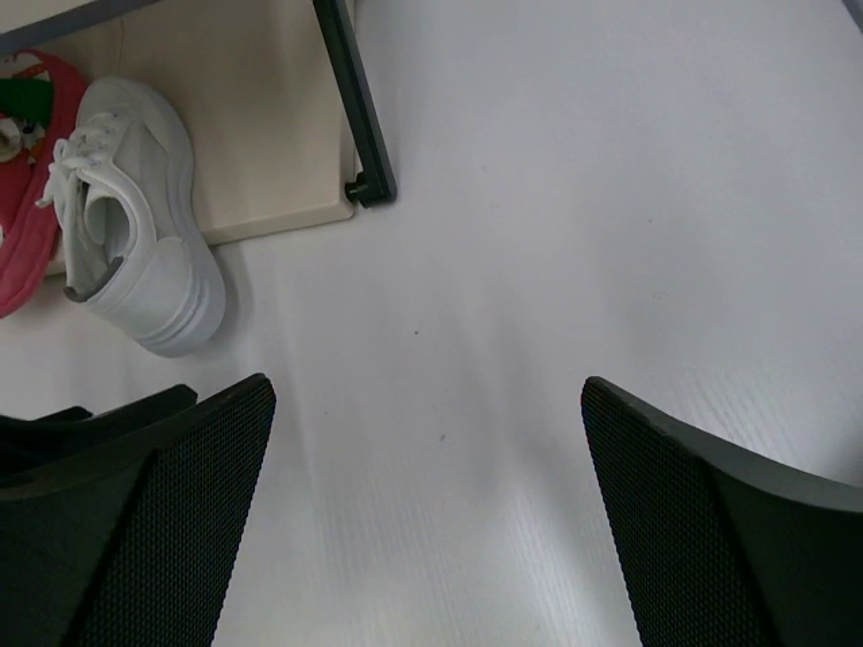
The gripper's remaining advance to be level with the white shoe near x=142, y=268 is 14.5 cm.
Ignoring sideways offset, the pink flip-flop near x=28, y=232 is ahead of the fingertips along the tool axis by 24.2 cm.
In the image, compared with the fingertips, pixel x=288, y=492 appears lower.
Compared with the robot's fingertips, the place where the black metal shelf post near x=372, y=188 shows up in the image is higher.
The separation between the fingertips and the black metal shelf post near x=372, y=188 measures 24.3 cm.
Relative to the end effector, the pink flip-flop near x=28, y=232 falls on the left.
